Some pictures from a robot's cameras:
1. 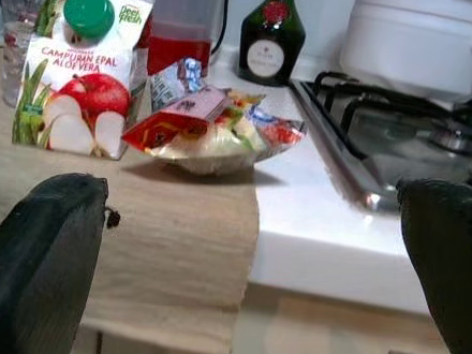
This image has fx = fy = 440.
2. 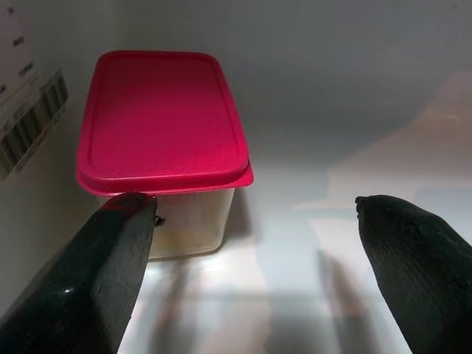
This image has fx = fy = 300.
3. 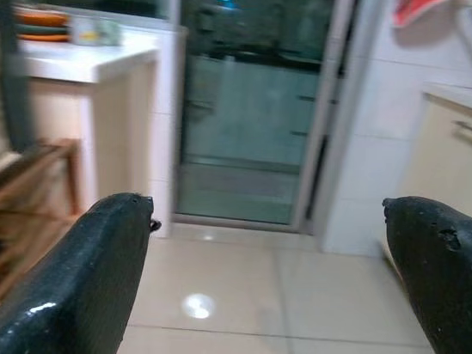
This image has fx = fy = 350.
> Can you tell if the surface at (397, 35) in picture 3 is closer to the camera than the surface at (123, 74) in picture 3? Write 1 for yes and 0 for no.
0
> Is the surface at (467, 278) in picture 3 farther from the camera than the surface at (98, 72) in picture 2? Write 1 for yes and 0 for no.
0
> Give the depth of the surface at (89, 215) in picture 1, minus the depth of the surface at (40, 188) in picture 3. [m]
-0.659 m.
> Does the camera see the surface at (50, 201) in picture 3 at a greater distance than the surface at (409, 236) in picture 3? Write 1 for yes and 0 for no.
1
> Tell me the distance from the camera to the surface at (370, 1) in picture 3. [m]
1.152 m.
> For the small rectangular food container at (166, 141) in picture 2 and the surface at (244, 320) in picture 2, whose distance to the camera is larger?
The surface at (244, 320) in picture 2.
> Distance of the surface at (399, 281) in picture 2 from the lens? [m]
0.077 m.
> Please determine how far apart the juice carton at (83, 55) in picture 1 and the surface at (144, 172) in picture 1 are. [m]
0.079 m.
